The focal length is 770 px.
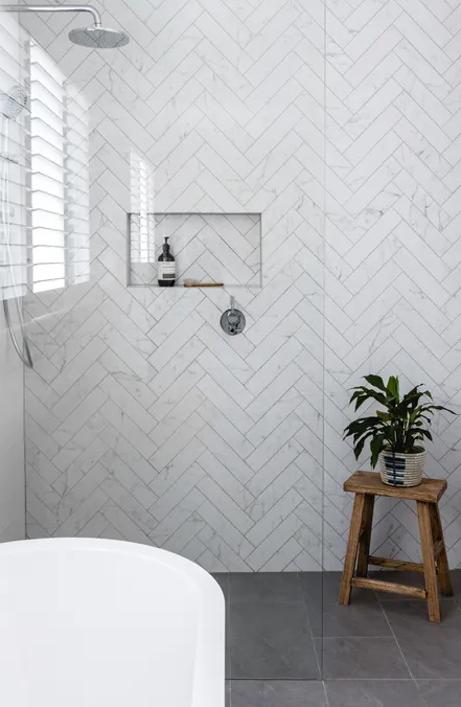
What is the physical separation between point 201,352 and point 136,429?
0.30 m

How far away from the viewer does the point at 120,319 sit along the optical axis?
2322 mm

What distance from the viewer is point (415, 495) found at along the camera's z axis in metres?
2.91

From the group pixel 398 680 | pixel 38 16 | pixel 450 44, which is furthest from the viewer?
pixel 450 44

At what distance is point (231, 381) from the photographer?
7.81 ft

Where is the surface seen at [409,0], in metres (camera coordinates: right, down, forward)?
(0.76, -1.50, 3.15)

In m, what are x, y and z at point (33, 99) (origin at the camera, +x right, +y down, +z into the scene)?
(-0.58, -0.75, 2.26)

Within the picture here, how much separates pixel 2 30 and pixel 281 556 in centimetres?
181

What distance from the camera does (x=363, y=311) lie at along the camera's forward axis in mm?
3302

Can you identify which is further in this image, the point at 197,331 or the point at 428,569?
the point at 428,569

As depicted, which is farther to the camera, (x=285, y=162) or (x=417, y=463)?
(x=417, y=463)

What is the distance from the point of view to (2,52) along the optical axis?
2265 millimetres

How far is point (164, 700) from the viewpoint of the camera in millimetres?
1823

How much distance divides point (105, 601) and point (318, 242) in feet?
3.95

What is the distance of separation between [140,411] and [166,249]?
19.4 inches

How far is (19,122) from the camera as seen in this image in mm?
2283

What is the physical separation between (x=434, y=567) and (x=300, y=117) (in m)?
1.72

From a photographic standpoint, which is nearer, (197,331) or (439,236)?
(197,331)

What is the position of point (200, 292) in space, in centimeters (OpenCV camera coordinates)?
(-9, -18, 232)

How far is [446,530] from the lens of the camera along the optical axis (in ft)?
11.2

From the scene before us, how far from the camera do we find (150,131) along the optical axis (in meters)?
2.21

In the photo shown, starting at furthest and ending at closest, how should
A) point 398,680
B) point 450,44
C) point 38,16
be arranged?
1. point 450,44
2. point 398,680
3. point 38,16

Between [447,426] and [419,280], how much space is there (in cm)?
65
